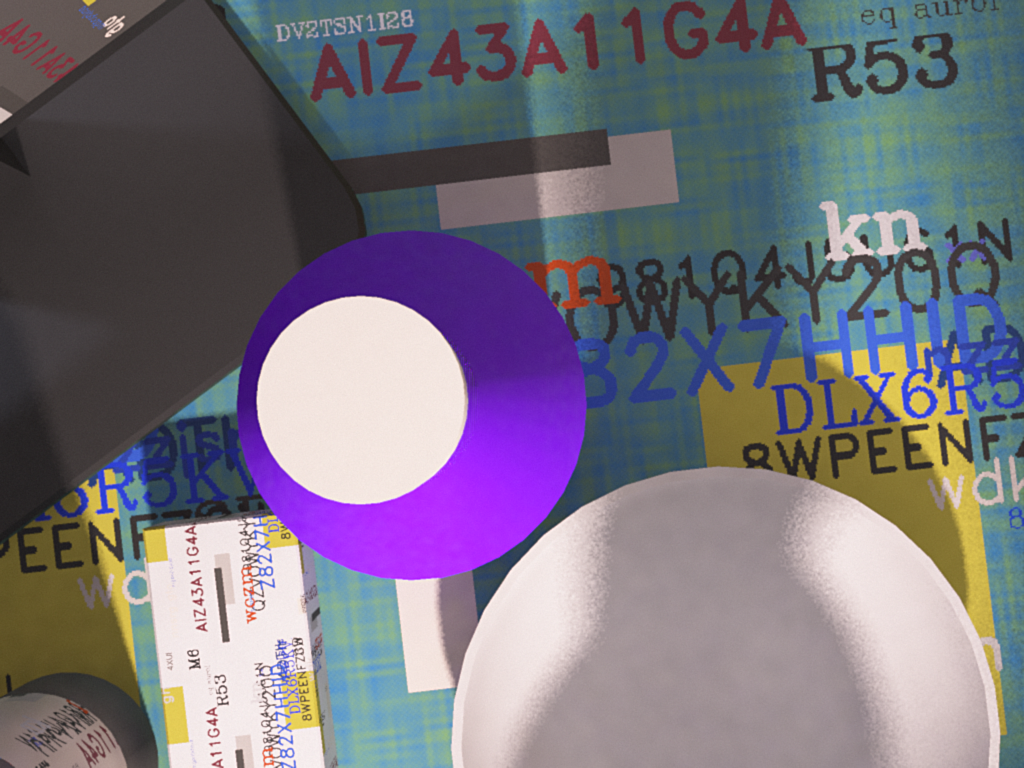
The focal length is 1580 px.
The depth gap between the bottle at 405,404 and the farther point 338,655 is 29.9 centimetres.
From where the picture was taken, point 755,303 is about 53.0 centimetres away.
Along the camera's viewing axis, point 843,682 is 52.3 centimetres out.
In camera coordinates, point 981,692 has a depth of 48.7 centimetres.
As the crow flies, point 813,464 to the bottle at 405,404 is 32.3 centimetres.
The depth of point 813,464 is 52.9 centimetres.
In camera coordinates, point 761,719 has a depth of 52.3 centimetres.
